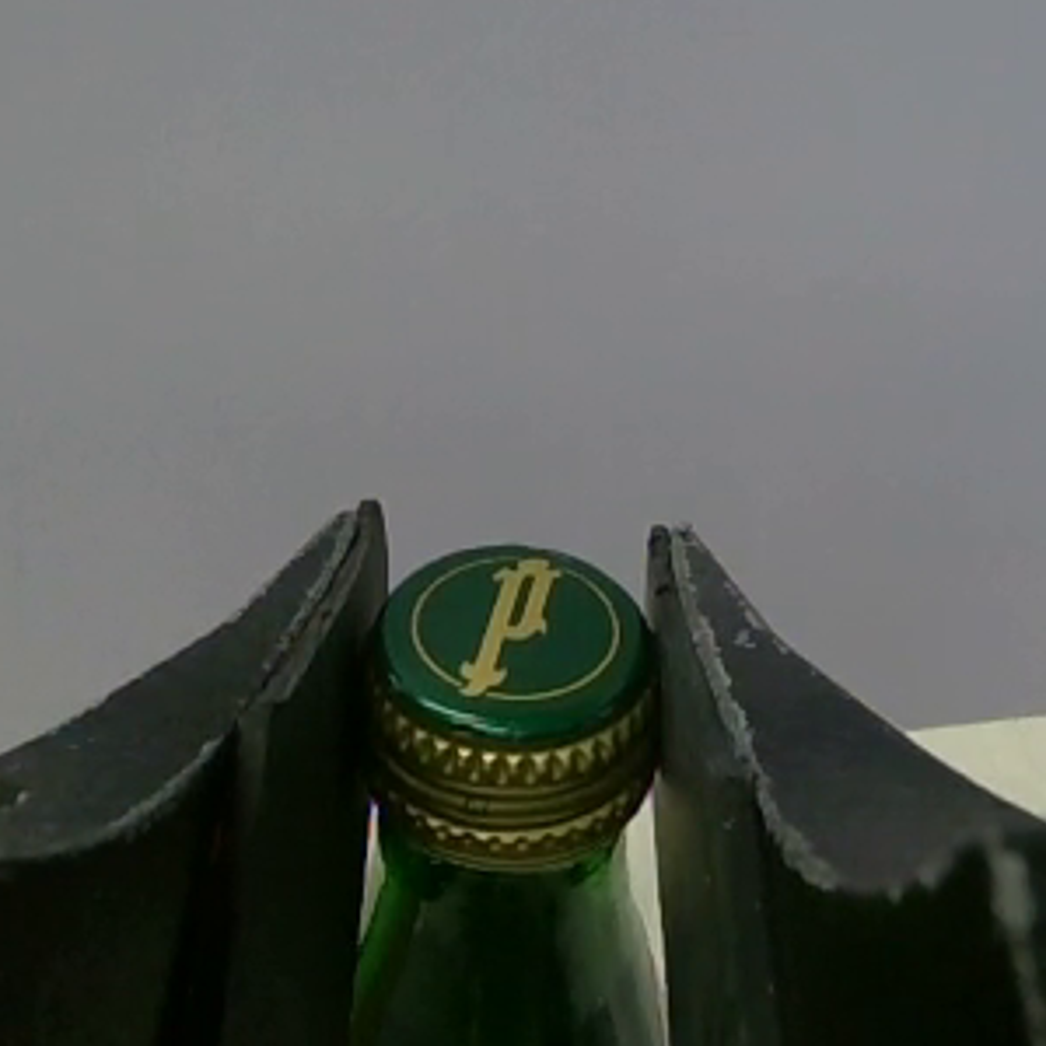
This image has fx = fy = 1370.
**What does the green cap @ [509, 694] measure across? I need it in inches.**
1.0 inches

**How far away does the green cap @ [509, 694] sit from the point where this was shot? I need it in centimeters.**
11.8 centimeters

